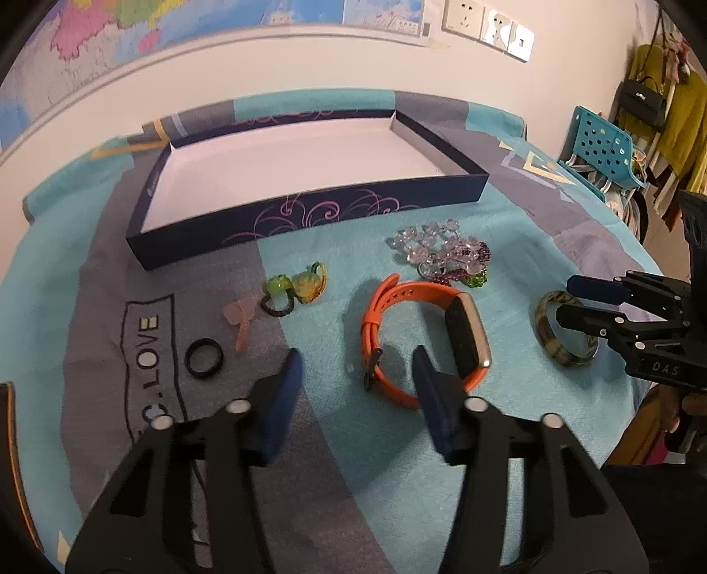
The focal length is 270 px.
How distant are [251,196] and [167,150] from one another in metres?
0.146

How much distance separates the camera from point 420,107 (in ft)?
1.292

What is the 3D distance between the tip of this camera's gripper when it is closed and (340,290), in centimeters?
4.3

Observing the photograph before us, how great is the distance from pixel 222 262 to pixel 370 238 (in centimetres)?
10.3

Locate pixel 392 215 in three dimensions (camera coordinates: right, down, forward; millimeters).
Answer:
(29, -55, 208)

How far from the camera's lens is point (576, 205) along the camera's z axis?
284mm

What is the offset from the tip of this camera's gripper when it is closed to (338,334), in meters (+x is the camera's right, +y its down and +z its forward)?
(-0.009, -0.009, 0.011)

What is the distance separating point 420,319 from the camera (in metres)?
0.151

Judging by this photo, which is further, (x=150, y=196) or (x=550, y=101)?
(x=550, y=101)

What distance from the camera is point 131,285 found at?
0.142 meters

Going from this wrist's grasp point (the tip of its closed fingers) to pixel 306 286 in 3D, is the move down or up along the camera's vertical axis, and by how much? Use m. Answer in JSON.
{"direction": "up", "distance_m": 0.034}

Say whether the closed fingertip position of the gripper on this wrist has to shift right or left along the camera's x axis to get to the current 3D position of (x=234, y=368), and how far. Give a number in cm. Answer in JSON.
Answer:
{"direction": "left", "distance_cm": 6.0}

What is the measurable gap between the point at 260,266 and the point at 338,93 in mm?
332

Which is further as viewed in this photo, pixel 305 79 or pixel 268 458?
pixel 305 79

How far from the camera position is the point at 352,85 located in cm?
34.7

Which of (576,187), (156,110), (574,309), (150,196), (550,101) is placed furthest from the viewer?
(550,101)

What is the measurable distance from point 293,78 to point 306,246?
312mm

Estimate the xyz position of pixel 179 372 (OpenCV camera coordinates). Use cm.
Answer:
(-9.2, 4.6, 11.5)

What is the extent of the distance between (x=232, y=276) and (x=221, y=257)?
2.1 centimetres

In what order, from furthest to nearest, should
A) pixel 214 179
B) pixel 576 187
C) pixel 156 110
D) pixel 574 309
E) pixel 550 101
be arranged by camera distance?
pixel 550 101 > pixel 576 187 > pixel 156 110 > pixel 214 179 > pixel 574 309

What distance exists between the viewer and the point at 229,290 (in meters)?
0.151

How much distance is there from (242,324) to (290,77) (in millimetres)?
368

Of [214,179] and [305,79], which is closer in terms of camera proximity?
[214,179]

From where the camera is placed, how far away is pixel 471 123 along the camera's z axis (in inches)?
17.57

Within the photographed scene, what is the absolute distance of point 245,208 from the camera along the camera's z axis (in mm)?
154

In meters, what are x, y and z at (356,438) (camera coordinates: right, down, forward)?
(0.000, 0.069, 0.108)

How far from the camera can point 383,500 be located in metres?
0.090
